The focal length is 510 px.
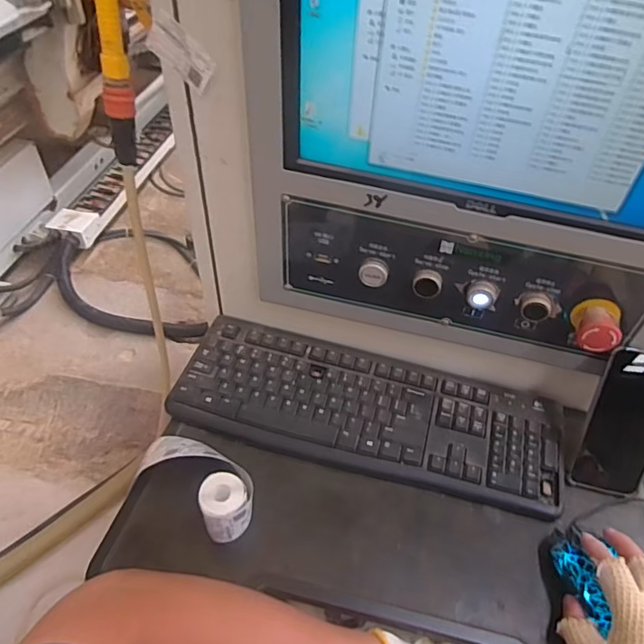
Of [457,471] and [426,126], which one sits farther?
[457,471]

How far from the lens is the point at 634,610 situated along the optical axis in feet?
1.295

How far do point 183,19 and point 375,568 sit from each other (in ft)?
1.661

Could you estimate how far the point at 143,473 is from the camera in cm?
52.6

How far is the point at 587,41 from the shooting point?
34.2cm

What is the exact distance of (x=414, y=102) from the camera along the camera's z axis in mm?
407

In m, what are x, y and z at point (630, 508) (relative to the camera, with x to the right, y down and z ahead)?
(0.336, 0.203, 0.530)

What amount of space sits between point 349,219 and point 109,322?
5.171 feet

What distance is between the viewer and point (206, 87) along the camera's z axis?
17.96 inches

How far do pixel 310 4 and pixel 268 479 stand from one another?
16.81 inches

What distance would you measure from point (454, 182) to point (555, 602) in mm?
398

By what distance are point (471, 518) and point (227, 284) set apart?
1.257 ft

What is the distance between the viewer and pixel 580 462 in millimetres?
631

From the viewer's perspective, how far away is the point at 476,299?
50.3cm

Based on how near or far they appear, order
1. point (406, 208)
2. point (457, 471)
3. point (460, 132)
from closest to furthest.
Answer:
1. point (460, 132)
2. point (406, 208)
3. point (457, 471)

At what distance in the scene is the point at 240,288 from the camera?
62.8cm

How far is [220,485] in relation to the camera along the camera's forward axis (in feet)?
1.537

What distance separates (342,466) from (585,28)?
0.436m

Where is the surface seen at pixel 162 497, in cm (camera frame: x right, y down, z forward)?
(-15.3, 17.1, 51.2)

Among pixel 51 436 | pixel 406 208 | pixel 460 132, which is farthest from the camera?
pixel 51 436

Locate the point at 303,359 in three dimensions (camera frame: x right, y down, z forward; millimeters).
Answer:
(-20, 45, 627)

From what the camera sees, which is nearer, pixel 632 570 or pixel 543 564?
pixel 632 570

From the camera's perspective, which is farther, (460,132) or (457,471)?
(457,471)
